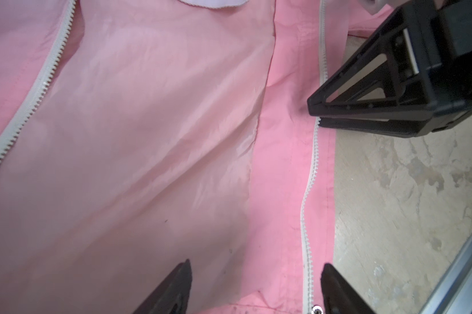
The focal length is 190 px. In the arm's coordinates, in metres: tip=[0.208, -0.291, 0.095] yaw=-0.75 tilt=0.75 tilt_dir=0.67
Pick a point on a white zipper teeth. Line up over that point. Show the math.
White zipper teeth: pixel (39, 88)
Where the gripper would land: (242, 255)
Offset right in the image ~ -0.161 m
Offset up in the image ~ 0.120 m
Image right, in the arm's axes = (cos(yaw), sin(yaw)) = (cos(-0.75), sin(-0.75)) = (0.732, -0.682)
Image up, in the arm's axes = (-sin(yaw), cos(yaw)) = (0.682, 0.732)
Move = offset right * image right + offset up * image up = -0.161 * (0.732, -0.682) + 0.120 * (0.682, 0.732) = (-0.036, 0.198) m
Goal = tip + move = (0.208, -0.291) + (-0.036, 0.198) = (0.172, -0.093) m
Length of the move = sqrt((-0.036)**2 + 0.198**2) = 0.201 m
Lined up before the move (within 0.02 m)? 0.201 >= 0.02, so no
